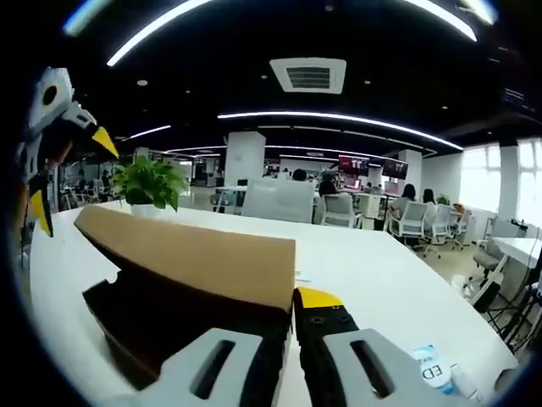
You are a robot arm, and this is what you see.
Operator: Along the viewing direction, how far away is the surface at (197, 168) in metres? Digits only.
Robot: 4.70
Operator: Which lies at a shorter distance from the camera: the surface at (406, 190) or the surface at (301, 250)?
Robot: surface at (301, 250)
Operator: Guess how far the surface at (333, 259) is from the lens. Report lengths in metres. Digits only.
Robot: 0.56
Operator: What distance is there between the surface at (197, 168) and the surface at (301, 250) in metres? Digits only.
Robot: 5.00
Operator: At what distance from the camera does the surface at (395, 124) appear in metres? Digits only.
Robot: 3.26
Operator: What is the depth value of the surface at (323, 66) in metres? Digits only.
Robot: 1.69
